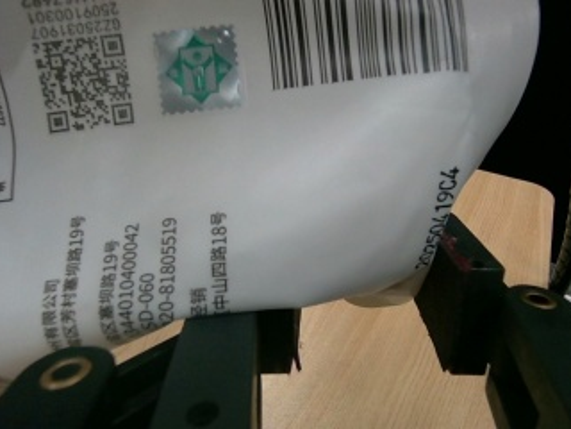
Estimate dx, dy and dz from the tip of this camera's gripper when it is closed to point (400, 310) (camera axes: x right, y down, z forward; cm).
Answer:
(5.1, 5.3, 12.3)

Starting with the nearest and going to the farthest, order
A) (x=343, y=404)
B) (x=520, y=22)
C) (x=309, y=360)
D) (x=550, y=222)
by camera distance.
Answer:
(x=520, y=22), (x=343, y=404), (x=309, y=360), (x=550, y=222)

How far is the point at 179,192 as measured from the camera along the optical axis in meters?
0.065

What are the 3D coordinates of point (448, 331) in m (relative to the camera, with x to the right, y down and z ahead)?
(0.032, 0.023, 0.073)

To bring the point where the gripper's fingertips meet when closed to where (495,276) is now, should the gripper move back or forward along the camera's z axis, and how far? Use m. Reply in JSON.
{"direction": "back", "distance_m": 0.044}

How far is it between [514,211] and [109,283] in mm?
345

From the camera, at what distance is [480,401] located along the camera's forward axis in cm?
18.2

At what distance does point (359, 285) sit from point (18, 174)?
6.1 cm

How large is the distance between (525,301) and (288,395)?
0.496 ft

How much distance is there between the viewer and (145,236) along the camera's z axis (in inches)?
2.56

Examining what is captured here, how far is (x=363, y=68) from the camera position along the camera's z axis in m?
0.061

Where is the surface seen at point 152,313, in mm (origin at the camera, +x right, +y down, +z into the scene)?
(-21, 16, 64)

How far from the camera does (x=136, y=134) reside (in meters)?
0.067

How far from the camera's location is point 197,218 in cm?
6.4

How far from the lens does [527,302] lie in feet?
0.212

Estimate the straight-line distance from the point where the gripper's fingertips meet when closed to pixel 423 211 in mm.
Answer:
47

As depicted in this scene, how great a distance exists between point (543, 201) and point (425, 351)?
0.222 meters

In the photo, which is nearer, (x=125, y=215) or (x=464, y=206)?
(x=125, y=215)

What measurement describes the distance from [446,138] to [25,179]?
0.070 metres

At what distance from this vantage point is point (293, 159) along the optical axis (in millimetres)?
63

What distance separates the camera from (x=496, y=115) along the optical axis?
2.46 inches

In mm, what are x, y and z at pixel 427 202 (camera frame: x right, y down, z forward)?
(24, -2, 64)

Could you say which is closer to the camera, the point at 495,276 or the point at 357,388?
the point at 495,276

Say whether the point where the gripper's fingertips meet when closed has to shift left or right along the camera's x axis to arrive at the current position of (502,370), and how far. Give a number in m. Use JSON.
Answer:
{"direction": "right", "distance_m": 0.020}

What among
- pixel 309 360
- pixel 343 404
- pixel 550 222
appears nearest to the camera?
pixel 343 404

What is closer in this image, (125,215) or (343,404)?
(125,215)
